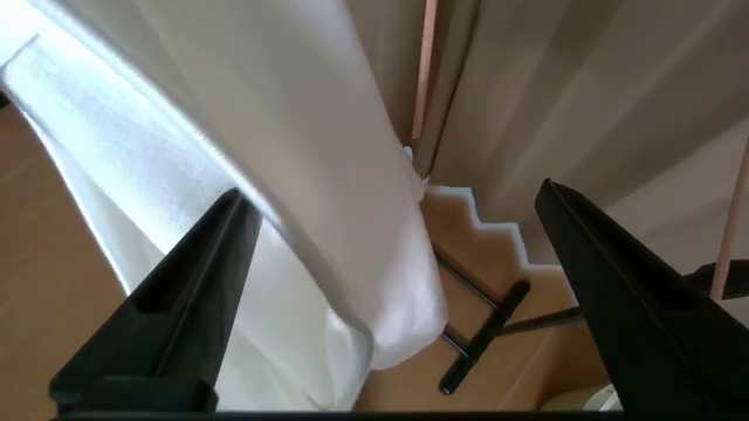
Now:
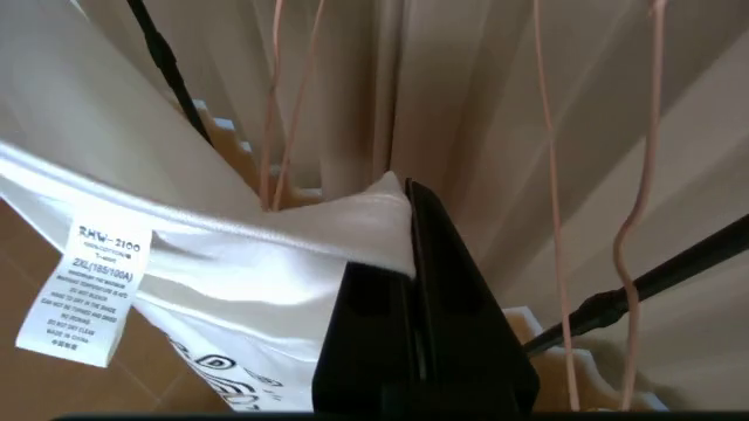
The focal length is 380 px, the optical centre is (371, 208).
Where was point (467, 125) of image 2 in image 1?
[557, 51]
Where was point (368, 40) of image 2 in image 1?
out of view
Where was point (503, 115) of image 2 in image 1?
[610, 39]
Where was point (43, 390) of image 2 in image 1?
[89, 284]
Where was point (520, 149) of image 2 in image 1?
[617, 85]
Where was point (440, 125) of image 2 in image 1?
[523, 49]
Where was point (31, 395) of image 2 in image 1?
[77, 288]
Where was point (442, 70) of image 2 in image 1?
out of view
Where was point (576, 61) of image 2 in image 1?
out of view
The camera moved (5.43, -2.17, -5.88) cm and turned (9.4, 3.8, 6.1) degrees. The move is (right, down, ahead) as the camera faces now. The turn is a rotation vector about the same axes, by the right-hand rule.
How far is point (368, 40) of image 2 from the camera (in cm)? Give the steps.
Same point in image 1: out of view, so can't triangulate
Estimated depth ≈ 65.7 cm
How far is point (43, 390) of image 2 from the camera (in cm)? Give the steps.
Same point in image 1: (89, 284)
Lens distortion: small
With the camera's turn undone = (89, 284) rotated by (-9.4, -3.8, -6.1) degrees = (44, 393)
Disparity in y = 393 - 390 = 3 px, too small to triangulate
Estimated depth ≈ 100.7 cm
